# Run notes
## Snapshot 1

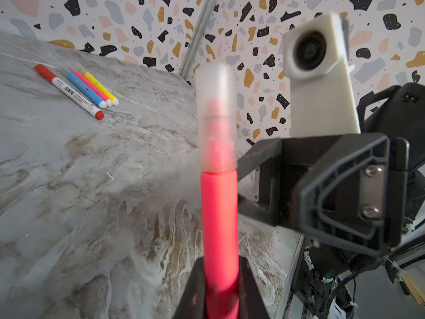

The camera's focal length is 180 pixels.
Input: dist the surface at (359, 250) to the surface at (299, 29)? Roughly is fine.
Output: 14 cm.
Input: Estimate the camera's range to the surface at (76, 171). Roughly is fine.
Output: 27 cm.
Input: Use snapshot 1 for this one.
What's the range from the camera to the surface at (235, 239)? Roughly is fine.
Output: 7 cm.
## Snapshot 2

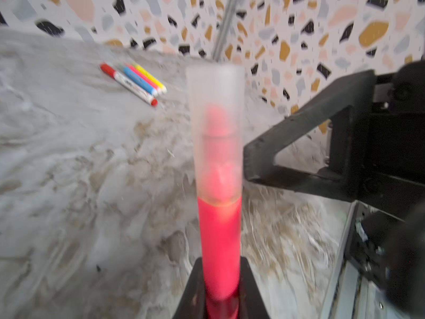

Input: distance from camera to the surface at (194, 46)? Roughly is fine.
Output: 75 cm.
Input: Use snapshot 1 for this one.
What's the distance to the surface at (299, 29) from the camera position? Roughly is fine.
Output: 13 cm.
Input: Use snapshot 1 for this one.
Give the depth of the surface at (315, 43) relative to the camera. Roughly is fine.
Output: 12 cm.
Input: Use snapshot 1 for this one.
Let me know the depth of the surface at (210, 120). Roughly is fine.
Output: 7 cm.
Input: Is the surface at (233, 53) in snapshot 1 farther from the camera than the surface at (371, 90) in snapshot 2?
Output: Yes.
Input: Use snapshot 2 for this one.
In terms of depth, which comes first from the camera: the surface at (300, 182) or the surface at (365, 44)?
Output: The surface at (300, 182).
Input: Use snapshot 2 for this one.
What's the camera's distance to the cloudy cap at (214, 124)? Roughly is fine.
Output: 5 cm.
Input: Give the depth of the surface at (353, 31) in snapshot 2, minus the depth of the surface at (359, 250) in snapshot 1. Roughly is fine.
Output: 43 cm.
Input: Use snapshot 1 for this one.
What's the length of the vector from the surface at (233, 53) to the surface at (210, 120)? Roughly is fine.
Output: 76 cm.
